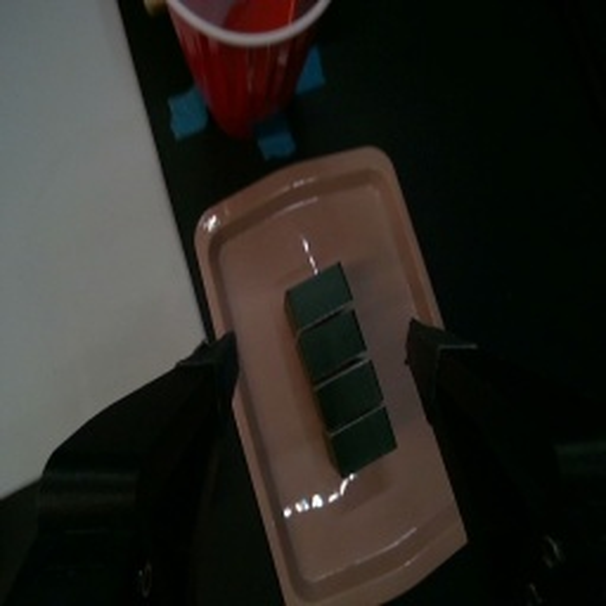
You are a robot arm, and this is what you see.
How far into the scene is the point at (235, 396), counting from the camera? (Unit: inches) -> 9.7 inches
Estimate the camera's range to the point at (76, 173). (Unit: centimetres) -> 25.7 centimetres
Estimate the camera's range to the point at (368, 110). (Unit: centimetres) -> 29.2 centimetres
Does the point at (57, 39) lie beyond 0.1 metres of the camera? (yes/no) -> yes
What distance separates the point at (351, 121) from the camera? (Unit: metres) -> 0.289 metres
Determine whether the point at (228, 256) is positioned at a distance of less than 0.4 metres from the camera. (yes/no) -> yes
